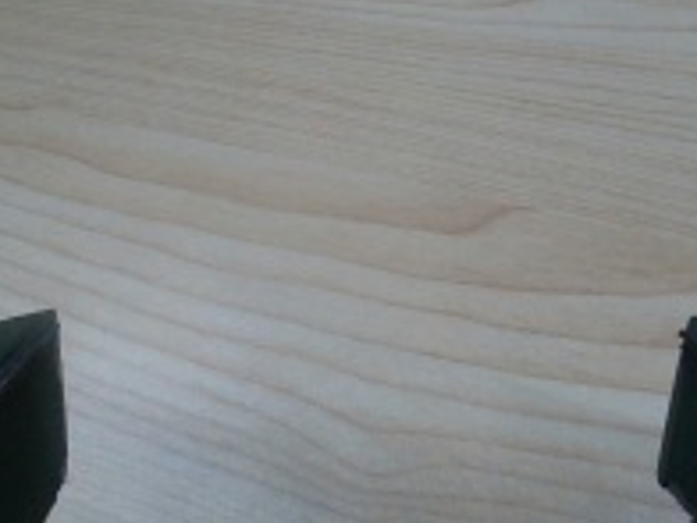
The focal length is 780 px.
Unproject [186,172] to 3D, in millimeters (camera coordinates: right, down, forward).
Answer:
(-40, -22, 191)

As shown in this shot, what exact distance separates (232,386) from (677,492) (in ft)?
0.262

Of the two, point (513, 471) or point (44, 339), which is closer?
point (44, 339)

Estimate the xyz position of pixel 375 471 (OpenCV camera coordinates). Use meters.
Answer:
(0.004, 0.036, 0.132)

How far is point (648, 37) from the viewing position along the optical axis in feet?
0.747

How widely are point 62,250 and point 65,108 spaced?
5.8cm

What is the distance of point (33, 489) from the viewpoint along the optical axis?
82 mm

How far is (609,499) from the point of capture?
0.421 feet

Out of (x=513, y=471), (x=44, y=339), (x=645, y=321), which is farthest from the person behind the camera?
(x=645, y=321)

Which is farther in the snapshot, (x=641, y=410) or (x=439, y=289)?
(x=439, y=289)

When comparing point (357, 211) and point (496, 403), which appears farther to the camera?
point (357, 211)

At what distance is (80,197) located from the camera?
0.610ft

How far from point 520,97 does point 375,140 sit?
4.1 centimetres

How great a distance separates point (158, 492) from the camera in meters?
0.130

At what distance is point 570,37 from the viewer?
22.8 cm

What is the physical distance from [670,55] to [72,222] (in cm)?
16.4

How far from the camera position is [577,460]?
133 millimetres

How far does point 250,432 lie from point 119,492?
0.025m

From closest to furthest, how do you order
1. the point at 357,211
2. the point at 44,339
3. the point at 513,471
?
the point at 44,339
the point at 513,471
the point at 357,211

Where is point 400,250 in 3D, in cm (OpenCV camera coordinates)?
(1.1, -0.2, 17.0)

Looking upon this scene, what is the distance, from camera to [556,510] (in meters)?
0.127

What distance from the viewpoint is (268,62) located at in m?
0.225
